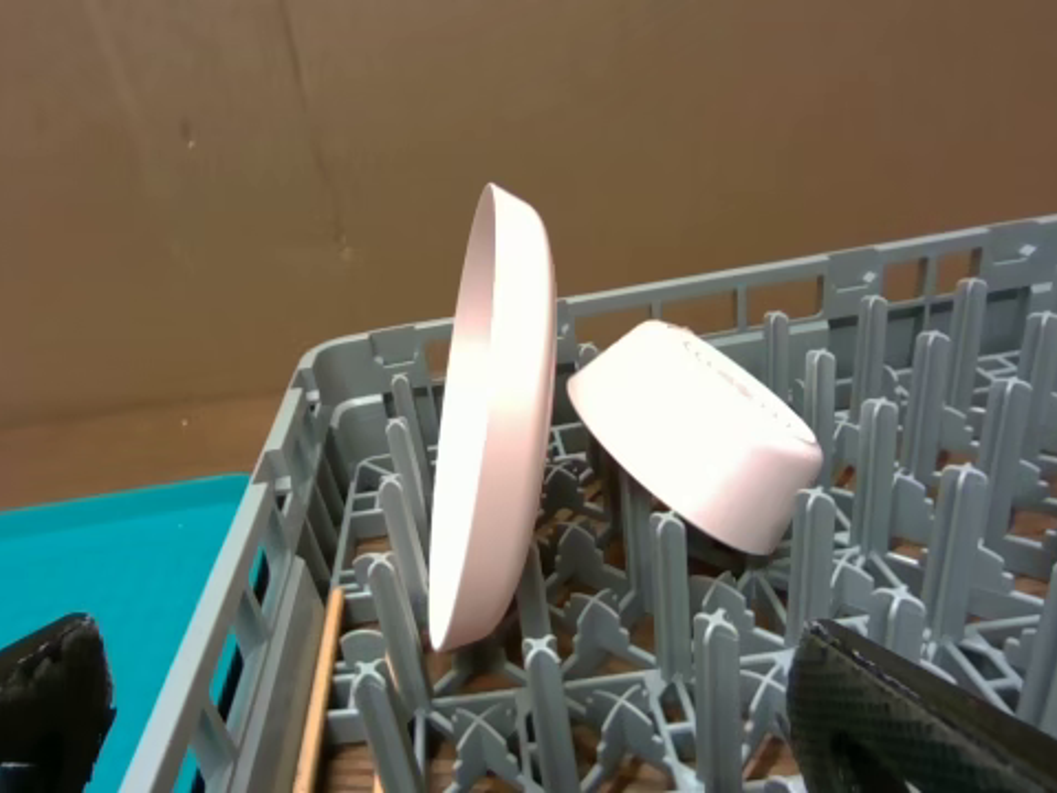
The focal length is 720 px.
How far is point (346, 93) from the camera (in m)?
0.543
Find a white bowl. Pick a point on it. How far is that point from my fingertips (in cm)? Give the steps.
Where the fingertips would meet: pixel (443, 656), depth: about 9.5 cm
White bowl: pixel (492, 441), depth: about 20.5 cm
Ahead = object depth - fingertip depth = 20.5 - 9.5 = 11.0 cm
Right of the fingertips: about 1.4 cm
Down from the fingertips: about -2.1 cm
Straight-line distance = sqrt(ahead^2 + right^2 + down^2) = sqrt(11.0^2 + 1.4^2 + (-2.1)^2) = 11.3 cm
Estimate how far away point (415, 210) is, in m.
0.579
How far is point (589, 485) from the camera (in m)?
0.424
